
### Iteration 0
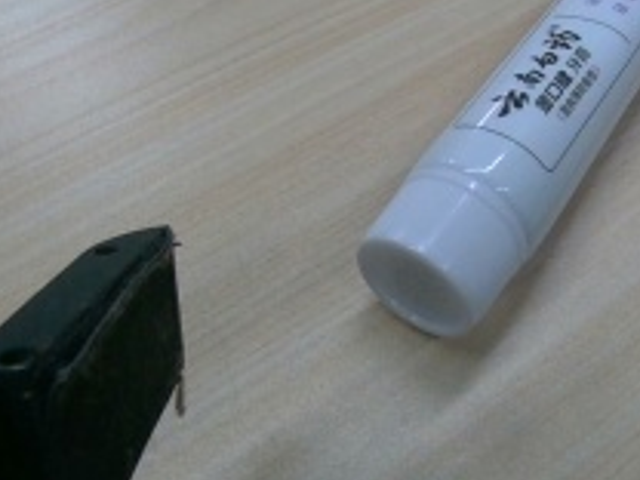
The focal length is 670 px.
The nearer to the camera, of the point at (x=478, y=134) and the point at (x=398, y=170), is the point at (x=478, y=134).

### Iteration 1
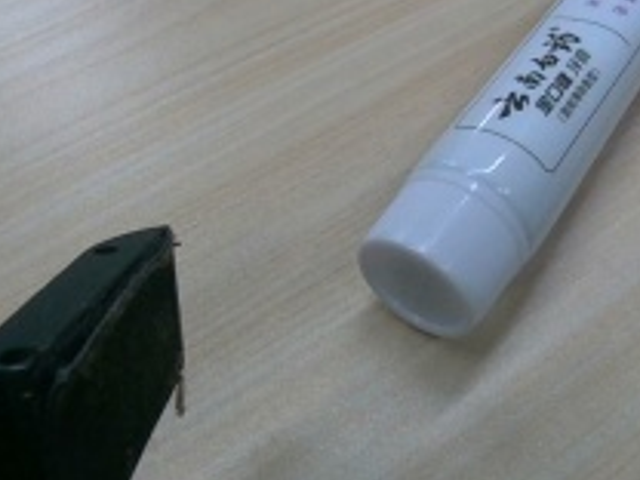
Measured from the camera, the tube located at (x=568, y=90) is 13.5 cm away.
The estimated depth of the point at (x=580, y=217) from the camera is 15.1 cm.

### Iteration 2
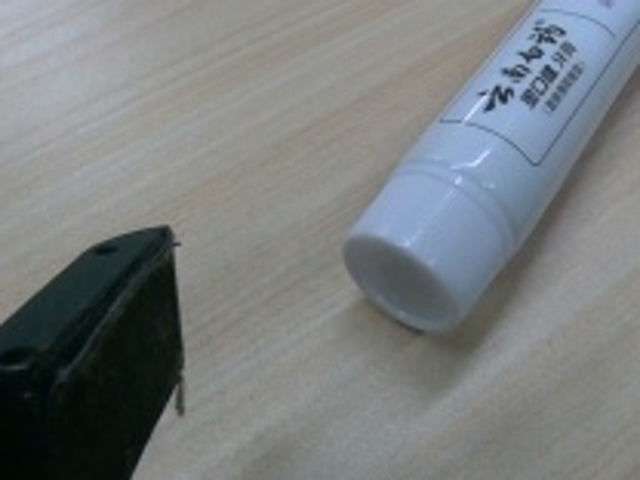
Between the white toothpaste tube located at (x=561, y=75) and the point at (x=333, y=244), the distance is 6.2 cm.
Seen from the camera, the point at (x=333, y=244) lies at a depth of 15.1 cm.
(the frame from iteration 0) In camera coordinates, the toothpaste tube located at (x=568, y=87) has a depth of 13.5 cm.
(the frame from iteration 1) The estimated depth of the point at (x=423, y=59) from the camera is 18.4 cm.

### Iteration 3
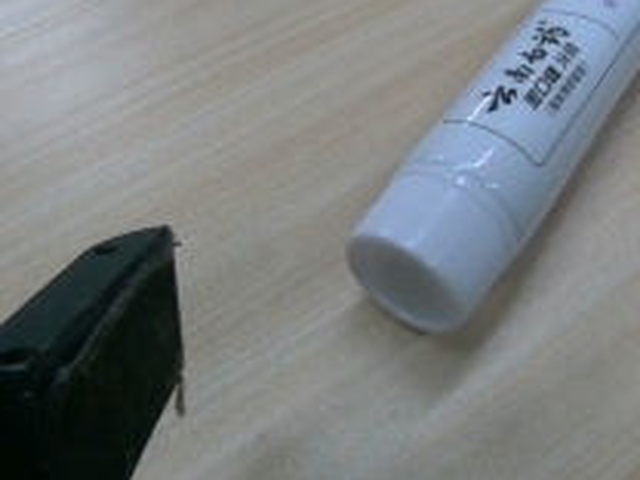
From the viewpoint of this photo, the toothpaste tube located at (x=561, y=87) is 13.4 cm away.
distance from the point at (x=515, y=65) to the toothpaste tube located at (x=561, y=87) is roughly 1.1 cm
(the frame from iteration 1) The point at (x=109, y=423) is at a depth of 7.9 cm.
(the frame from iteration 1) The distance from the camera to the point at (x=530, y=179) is 12.5 cm.
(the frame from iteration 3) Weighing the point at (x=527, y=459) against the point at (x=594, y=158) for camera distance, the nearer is the point at (x=527, y=459).
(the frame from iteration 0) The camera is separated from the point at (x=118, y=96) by 18.5 cm.
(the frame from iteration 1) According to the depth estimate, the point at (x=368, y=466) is 12.5 cm from the camera.
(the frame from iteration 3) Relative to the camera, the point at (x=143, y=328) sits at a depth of 8.6 cm.
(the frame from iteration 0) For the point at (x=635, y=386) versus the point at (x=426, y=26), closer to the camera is the point at (x=635, y=386).
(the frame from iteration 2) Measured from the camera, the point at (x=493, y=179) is 12.3 cm away.
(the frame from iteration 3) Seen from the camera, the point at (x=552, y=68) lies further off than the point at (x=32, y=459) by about 7.0 cm.
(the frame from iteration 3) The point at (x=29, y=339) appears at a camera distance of 7.0 cm.
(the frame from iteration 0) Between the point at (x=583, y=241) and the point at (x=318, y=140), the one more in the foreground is the point at (x=583, y=241).
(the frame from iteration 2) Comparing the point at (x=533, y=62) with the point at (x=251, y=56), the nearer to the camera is the point at (x=533, y=62).
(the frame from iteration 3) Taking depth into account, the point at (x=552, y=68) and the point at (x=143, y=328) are 9.9 cm apart.
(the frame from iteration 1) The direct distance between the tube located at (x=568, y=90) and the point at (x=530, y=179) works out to 2.5 cm.
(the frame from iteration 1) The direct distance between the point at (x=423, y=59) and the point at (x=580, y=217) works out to 6.5 cm.
